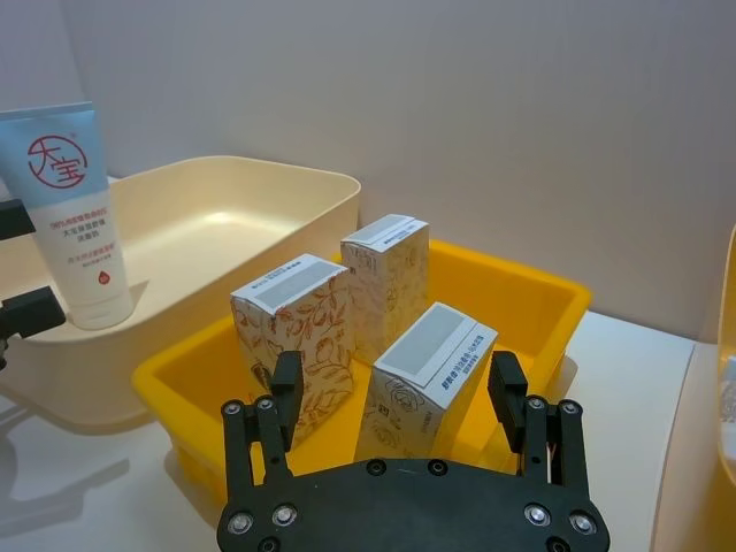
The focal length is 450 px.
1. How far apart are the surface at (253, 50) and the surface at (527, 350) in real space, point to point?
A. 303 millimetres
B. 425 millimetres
B
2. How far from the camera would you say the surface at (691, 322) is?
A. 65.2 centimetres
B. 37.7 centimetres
B
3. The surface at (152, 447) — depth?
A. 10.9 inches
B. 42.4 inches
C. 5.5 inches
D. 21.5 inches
A
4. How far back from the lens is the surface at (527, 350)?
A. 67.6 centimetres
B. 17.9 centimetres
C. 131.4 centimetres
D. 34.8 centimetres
D
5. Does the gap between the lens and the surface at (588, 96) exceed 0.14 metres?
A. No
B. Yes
B
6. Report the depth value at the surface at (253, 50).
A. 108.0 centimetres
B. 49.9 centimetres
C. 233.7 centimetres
B
